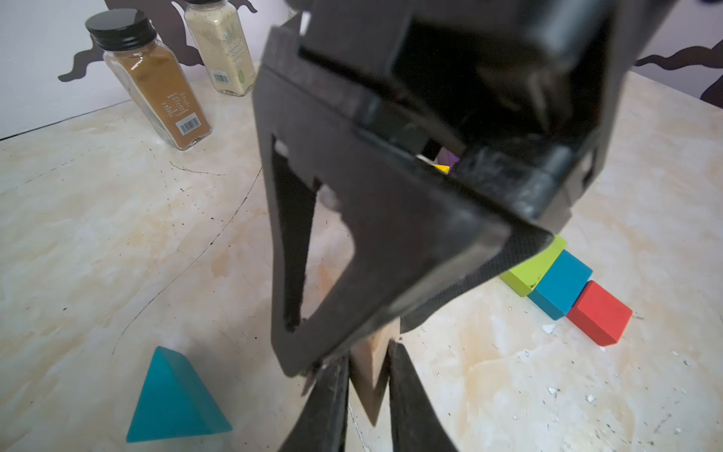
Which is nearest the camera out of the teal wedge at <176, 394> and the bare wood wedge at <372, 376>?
bare wood wedge
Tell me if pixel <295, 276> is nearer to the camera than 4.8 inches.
yep
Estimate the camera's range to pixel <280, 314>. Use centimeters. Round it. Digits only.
8
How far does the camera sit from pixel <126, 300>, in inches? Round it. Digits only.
7
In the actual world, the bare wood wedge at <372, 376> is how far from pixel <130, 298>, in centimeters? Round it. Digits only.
20
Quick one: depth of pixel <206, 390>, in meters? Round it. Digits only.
0.15
